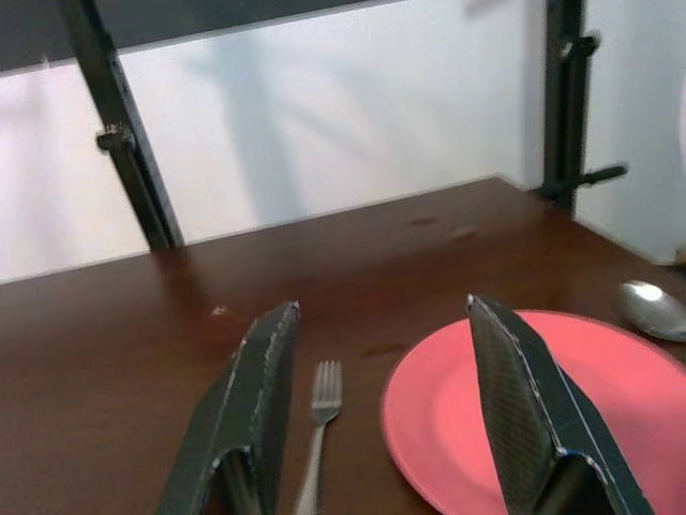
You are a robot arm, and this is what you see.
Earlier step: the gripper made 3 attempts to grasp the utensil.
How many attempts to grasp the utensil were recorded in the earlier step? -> The earlier step recorded 3 attempts to grasp the utensil.
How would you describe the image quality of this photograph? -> Slightly soft and grainy
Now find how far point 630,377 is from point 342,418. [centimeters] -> 19.4 cm
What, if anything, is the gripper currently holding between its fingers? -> The gripper is not holding anything between its fingers.
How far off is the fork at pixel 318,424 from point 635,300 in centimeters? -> 27.1 cm
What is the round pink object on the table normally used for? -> It is normally used for serving or holding food during a meal.
